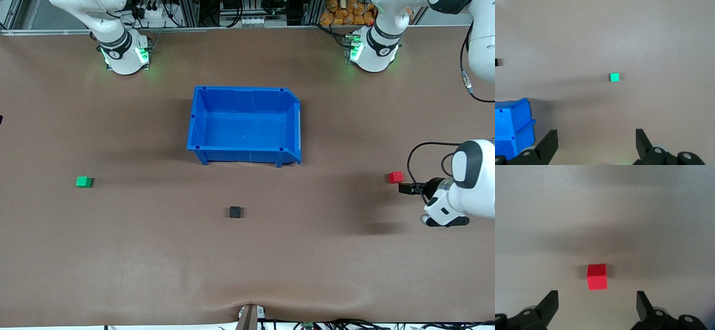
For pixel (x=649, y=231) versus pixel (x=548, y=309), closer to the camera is pixel (x=548, y=309).
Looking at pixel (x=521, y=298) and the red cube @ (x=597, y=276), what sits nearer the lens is the red cube @ (x=597, y=276).
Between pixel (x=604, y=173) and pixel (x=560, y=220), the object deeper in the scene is pixel (x=560, y=220).
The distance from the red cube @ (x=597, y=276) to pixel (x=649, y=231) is 11.7 cm.
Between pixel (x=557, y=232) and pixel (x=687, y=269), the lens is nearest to pixel (x=557, y=232).
